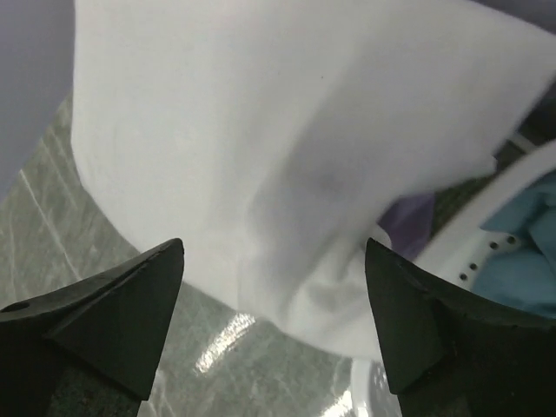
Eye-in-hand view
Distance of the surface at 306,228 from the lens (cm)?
~17.5 cm

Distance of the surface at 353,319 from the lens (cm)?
~18.1 cm

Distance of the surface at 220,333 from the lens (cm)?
~32.0 cm

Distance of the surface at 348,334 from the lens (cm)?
~18.5 cm

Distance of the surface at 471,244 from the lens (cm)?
~25.3 cm

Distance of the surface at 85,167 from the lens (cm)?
~26.9 cm

